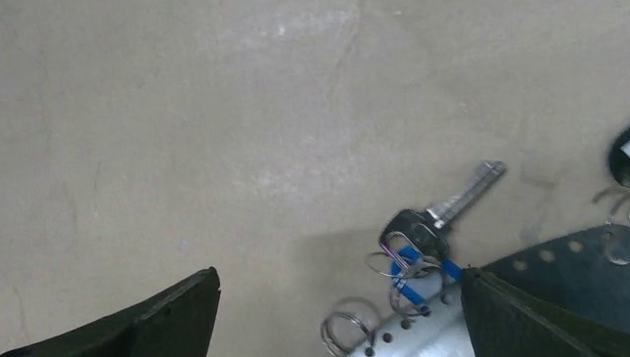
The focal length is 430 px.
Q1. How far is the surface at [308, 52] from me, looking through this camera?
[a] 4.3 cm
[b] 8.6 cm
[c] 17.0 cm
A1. c

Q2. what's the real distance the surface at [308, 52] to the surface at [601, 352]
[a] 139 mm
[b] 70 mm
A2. a

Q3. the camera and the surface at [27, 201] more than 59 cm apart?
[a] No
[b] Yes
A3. a

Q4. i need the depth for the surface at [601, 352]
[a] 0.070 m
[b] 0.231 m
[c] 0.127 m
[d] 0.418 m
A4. a

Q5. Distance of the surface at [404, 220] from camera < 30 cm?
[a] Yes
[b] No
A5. a

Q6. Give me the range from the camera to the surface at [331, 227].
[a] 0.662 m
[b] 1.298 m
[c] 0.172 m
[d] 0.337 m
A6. c

